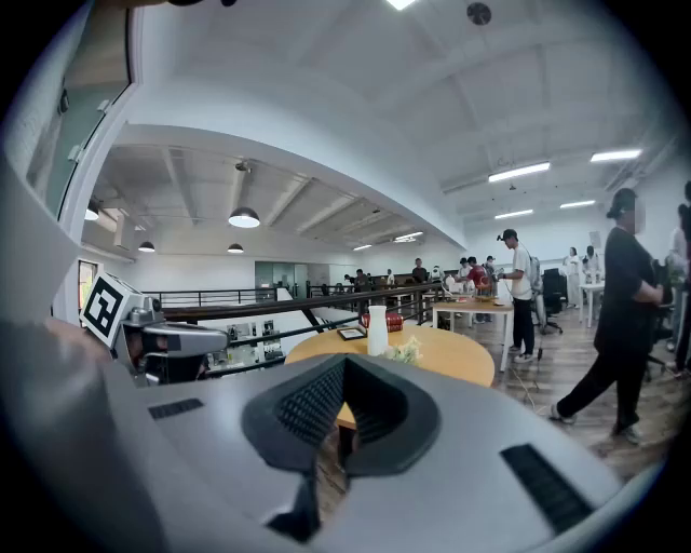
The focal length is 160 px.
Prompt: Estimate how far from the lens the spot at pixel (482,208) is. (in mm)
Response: The spot at pixel (482,208) sits about 3835 millimetres away.

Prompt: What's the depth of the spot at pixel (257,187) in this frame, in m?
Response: 3.343 metres, roughly.

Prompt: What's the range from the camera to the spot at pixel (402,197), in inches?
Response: It's 79.4 inches away.

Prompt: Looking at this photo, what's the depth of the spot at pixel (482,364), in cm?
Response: Depth: 44.5 centimetres.

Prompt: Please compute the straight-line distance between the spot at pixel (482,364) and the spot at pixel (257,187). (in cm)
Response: 461.2 centimetres or so.

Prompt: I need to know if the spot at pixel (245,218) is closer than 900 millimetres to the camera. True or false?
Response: false

